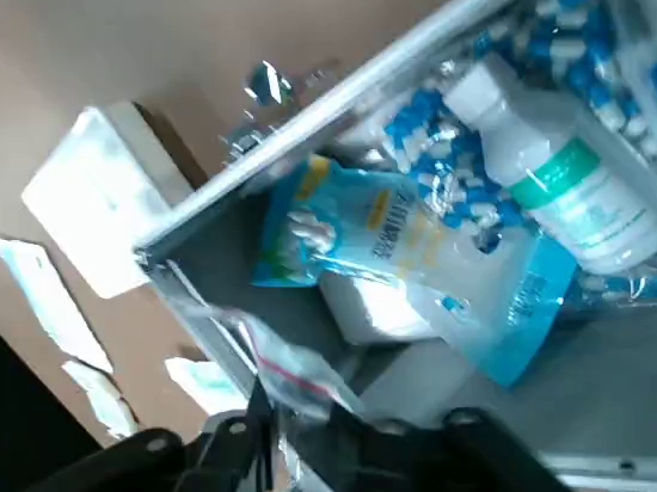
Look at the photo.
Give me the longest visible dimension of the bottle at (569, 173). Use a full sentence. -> The physical length of the bottle at (569, 173) comes to roughly 9.9 cm.
